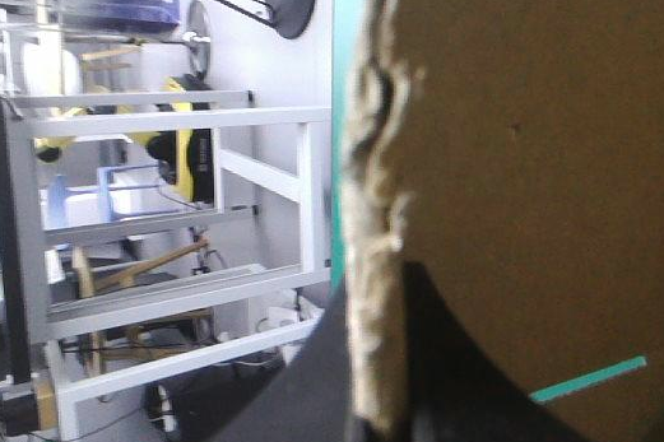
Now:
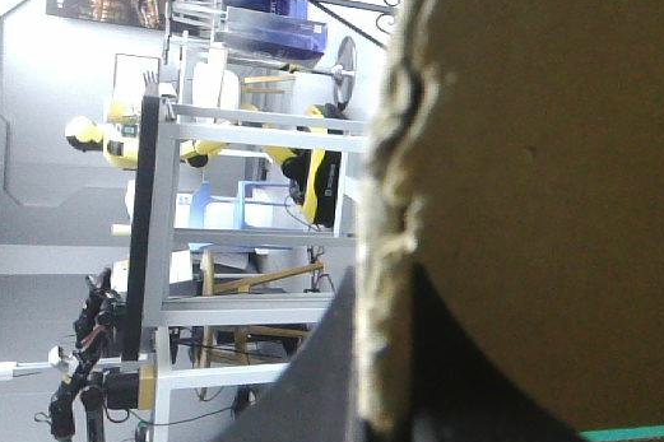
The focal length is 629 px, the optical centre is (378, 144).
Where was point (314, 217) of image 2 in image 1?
[191, 195]
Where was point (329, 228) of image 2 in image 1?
[209, 204]
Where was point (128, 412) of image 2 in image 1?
[29, 435]
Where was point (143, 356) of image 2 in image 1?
[35, 374]
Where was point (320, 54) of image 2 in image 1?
[174, 25]
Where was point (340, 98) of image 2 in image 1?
[198, 67]
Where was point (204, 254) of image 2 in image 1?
[75, 251]
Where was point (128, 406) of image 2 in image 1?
[28, 430]
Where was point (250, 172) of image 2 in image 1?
[106, 156]
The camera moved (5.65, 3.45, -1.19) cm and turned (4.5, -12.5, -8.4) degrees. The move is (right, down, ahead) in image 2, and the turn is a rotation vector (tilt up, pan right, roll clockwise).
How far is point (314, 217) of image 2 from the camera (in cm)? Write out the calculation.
In image 1: (191, 195)
Lens distortion: small
With the camera's turn undone = (191, 195) rotated by (-4.5, 12.5, 8.4) degrees = (323, 225)
Shift in x = 323 - 314 = 9 px, too small to triangulate
Depth by eye ≈ 327.2 cm
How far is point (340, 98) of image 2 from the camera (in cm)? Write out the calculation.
In image 1: (198, 67)
Lens distortion: small
With the camera's turn undone = (198, 67) rotated by (-4.5, 12.5, 8.4) degrees = (349, 104)
Shift in x = 349 - 340 = 9 px, too small to triangulate
Depth by eye ≈ 356.3 cm
